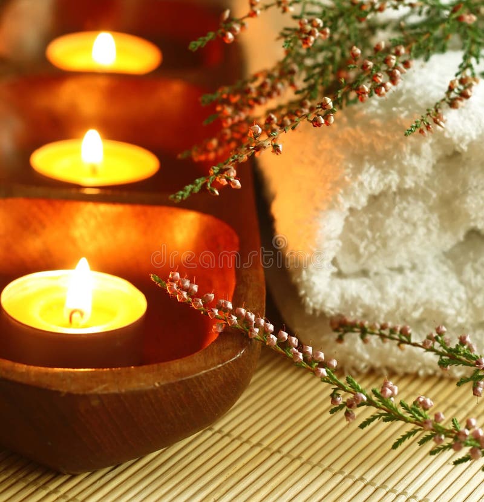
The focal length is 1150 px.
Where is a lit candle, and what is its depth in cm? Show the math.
Location: (94, 161)
Endpoints: (30, 158), (158, 164)
Span in pixels = sqrt((158 - 30)^2 + (164 - 158)^2) = 128 px
Physical span ≈ 3.9 cm
Distance = focal length * physical span / span in pixels = 1150 * 3.9 / 128 = 35.0 cm
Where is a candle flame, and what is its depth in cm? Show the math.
Location: (79, 295)
Endpoints: (75, 326), (83, 258)
Span in pixels = sqrt((83 - 75)^2 + (326 - 258)^2) = 68 px
Physical span ≈ 1.7 cm
Distance = focal length * physical span / span in pixels = 1150 * 1.7 / 68 = 28.8 cm
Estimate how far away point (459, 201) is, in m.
0.29
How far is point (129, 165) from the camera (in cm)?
35.3
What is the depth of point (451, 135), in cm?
28.4
